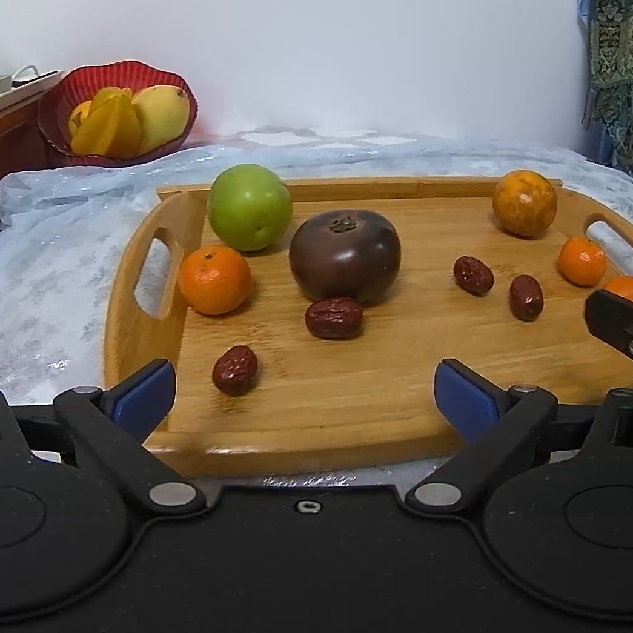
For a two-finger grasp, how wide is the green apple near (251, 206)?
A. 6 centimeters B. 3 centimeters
A. 6 centimeters
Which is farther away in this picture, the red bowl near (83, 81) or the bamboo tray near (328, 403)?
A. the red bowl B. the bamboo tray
A. the red bowl
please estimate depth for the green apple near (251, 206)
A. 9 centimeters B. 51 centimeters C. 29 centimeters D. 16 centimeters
C. 29 centimeters
